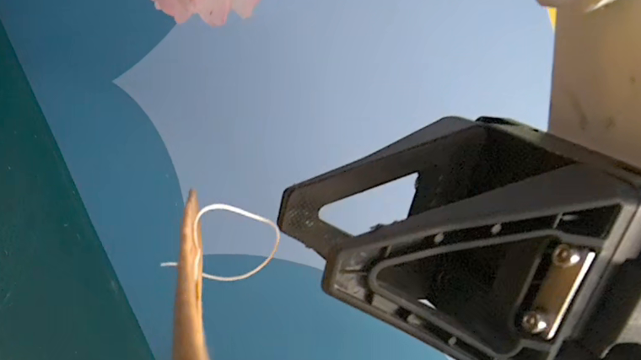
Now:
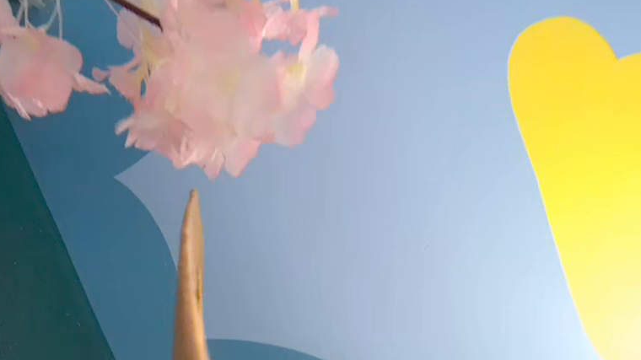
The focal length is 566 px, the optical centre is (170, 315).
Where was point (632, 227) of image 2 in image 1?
out of view
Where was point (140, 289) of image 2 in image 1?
[141, 202]
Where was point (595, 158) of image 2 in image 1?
hidden
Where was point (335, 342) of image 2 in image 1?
hidden
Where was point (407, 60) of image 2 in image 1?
out of view
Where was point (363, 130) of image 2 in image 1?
[378, 24]
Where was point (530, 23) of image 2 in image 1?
out of view
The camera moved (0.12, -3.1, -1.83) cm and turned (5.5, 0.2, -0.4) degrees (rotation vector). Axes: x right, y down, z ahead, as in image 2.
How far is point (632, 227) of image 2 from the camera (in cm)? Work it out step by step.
Same point in image 1: out of view, so can't triangulate
Depth by eye ≈ 57.5 cm
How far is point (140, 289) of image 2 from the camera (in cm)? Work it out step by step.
Same point in image 1: (141, 202)
Lens distortion: small, but non-square pixels can throw off triangulation
Depth by eye ≈ 69.2 cm
